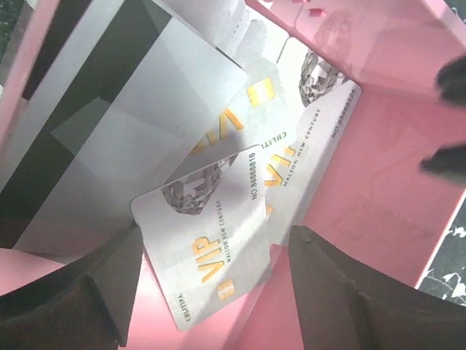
Input: Left of the end effector or right of it, where's the pink tray at pixel 382,187?
Output: right
Input: Along the approach direction, how far must the gripper still advance to reach the pink tray at pixel 382,187?
Output: 2.2 centimeters
